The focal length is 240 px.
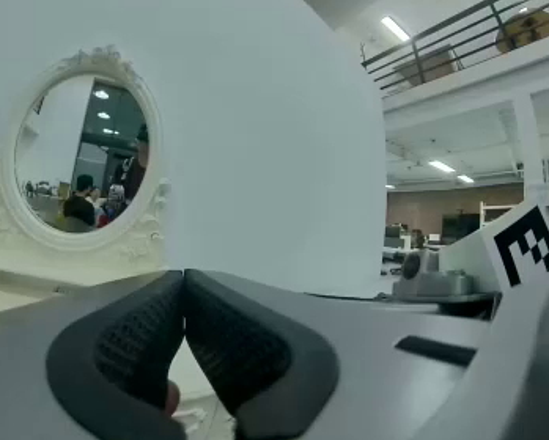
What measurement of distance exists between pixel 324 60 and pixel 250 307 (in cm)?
155.4

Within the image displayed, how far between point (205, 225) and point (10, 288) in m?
0.69

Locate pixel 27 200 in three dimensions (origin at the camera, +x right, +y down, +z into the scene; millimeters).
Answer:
(-750, -12, 486)

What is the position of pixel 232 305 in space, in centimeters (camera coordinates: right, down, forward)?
(-1.3, 2.9, 8.1)

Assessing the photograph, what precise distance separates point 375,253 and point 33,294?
5.688 ft

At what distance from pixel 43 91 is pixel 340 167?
1.42 meters

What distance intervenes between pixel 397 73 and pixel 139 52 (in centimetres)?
500.4

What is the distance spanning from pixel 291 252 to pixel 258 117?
61.8cm

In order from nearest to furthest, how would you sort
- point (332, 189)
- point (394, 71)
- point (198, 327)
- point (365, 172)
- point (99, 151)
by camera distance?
point (198, 327)
point (99, 151)
point (332, 189)
point (365, 172)
point (394, 71)

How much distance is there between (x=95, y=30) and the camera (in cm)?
49.2

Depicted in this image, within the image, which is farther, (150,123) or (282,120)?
(282,120)

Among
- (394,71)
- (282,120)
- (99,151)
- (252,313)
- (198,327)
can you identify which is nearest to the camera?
(252,313)

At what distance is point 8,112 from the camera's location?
0.38 m

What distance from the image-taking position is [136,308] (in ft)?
0.22

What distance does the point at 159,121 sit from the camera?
2.277 ft

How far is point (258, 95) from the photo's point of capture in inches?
37.96

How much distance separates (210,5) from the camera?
77.3 cm

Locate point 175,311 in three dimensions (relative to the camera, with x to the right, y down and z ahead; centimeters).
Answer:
(-3.9, 4.1, 9.7)

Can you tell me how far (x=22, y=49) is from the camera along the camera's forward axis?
1.136ft

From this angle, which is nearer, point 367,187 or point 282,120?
point 282,120

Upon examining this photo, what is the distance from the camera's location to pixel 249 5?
0.91 metres

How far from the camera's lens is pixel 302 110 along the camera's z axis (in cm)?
114.2
